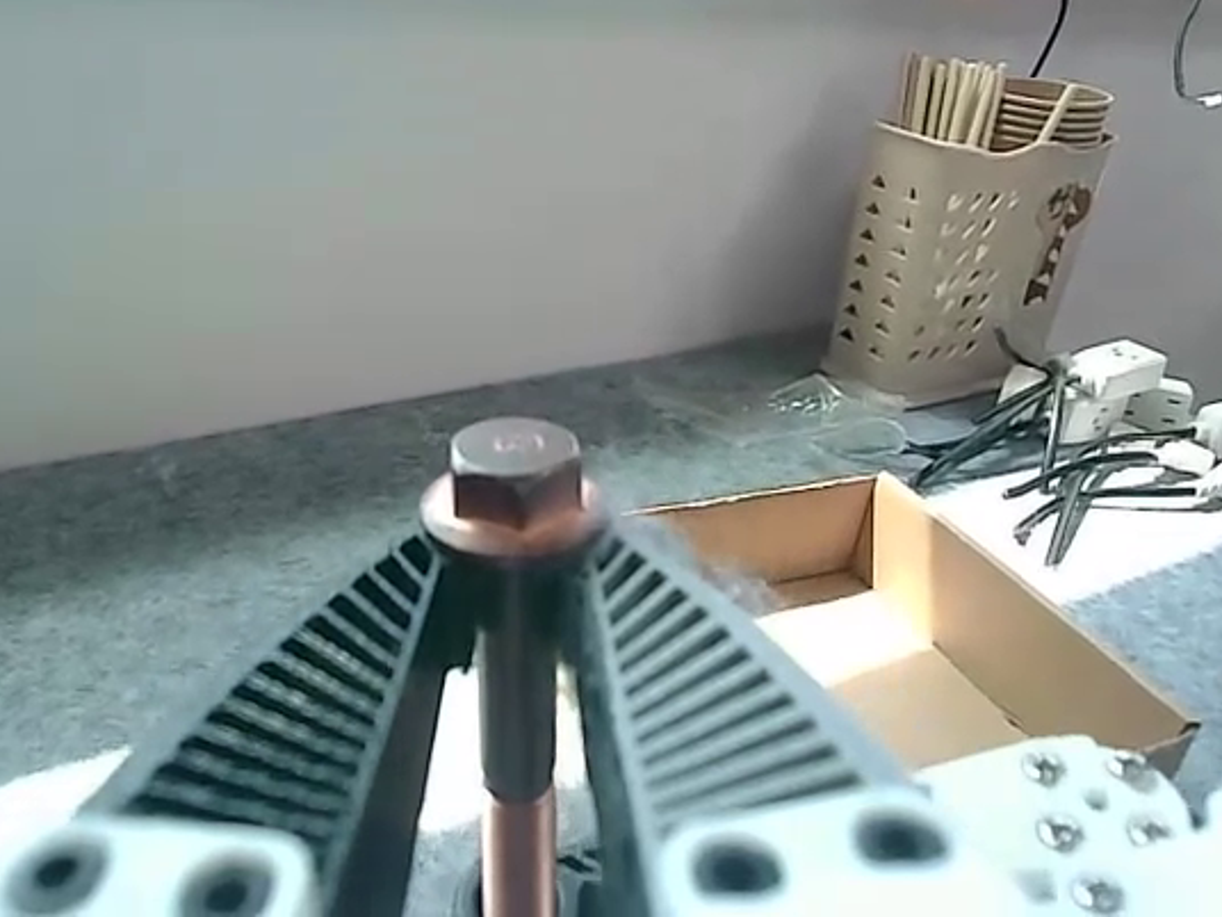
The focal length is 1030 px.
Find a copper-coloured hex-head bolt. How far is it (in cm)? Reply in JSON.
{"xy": [514, 496], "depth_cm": 11.9}
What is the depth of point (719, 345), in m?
0.681
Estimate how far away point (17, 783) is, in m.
0.315
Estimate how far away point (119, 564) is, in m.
0.417
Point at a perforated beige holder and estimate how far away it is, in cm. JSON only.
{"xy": [965, 233], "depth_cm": 58.4}
